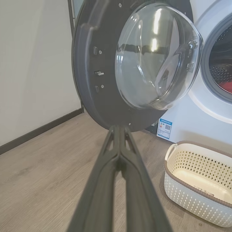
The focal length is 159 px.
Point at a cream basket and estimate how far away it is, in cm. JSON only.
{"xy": [208, 203], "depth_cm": 45.8}
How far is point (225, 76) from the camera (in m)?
0.60
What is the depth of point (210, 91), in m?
0.65
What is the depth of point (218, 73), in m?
0.61
